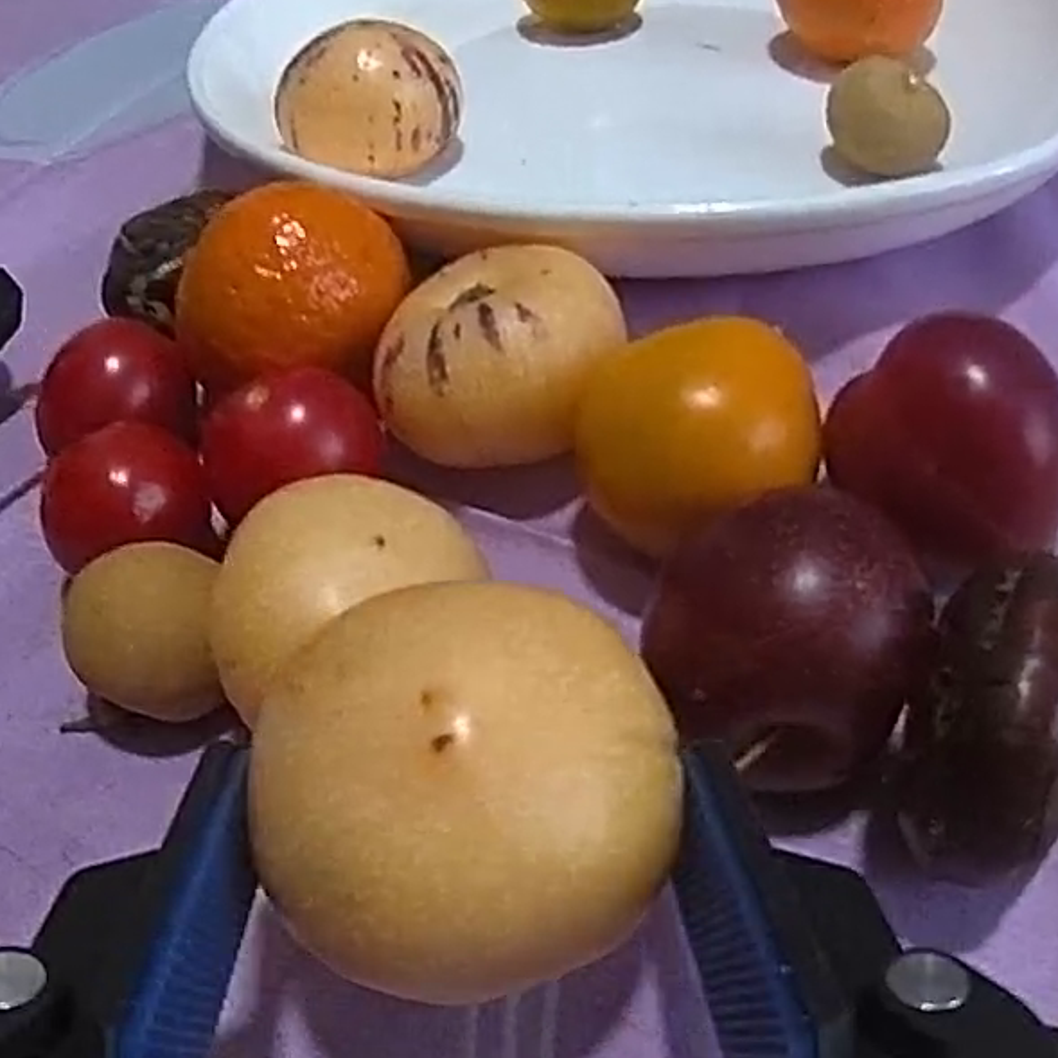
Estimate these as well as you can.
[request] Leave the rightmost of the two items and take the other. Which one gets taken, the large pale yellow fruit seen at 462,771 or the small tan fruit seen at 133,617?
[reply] the small tan fruit
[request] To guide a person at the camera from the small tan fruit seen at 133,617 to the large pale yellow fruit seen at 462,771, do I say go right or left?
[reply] right
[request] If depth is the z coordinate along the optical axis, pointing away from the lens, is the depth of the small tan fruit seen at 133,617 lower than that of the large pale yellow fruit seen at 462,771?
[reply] no
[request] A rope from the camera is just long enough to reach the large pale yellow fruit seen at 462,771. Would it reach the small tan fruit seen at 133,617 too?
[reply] no
